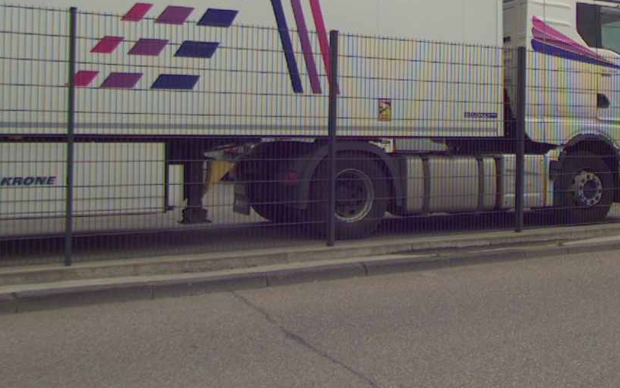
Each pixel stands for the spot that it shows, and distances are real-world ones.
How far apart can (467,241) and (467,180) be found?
1137mm

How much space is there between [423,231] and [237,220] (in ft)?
9.02

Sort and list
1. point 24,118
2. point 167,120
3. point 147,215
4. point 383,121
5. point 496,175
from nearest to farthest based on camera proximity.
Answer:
point 24,118 < point 167,120 < point 383,121 < point 496,175 < point 147,215

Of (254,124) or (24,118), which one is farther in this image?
(254,124)

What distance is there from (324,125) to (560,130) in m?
3.50

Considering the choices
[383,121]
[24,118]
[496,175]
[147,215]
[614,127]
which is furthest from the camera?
[147,215]

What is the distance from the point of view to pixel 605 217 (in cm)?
1037

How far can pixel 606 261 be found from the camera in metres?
7.71

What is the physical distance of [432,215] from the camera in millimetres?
10518

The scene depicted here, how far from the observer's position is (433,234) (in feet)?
26.6

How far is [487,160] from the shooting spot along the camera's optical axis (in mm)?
9397

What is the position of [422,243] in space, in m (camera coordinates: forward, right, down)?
(8.14, 1.23, 0.51)

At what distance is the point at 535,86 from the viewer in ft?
31.8

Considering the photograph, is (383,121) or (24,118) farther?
(383,121)

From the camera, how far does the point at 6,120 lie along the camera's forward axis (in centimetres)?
715

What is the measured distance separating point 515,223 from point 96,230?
16.2ft

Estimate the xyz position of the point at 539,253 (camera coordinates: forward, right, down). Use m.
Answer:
(8.09, 2.49, 0.62)

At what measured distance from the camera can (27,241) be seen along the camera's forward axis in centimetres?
770

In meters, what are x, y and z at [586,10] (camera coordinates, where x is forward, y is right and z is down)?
(10.27, 3.92, -2.50)

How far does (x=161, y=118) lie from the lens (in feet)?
25.4

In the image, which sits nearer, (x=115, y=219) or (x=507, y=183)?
(x=507, y=183)

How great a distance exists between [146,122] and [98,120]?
1.52 ft

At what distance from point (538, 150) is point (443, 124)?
1494 mm
